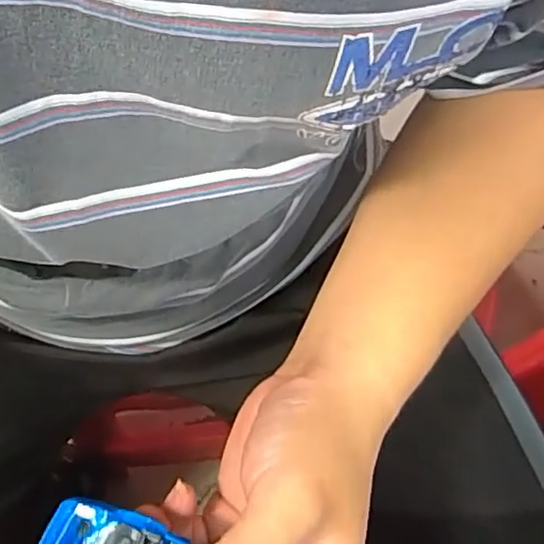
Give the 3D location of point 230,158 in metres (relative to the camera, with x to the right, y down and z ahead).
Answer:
(-0.021, -0.052, 0.282)

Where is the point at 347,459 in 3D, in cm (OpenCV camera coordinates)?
(2.6, 7.1, 24.3)

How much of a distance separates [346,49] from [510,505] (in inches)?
13.92

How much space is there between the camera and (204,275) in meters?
0.345

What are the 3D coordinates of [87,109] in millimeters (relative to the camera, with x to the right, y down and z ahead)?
(-74, -64, 237)

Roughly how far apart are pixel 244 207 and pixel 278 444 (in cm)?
11.7

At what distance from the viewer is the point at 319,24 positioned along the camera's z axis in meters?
0.208

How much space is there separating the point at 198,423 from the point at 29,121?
0.912 metres

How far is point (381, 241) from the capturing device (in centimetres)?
31.8

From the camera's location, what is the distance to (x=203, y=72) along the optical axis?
220 millimetres

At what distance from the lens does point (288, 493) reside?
0.709ft

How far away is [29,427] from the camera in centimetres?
48.1

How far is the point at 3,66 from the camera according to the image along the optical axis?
8.06 inches

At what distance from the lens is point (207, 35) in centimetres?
20.5

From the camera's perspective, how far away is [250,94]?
9.08 inches
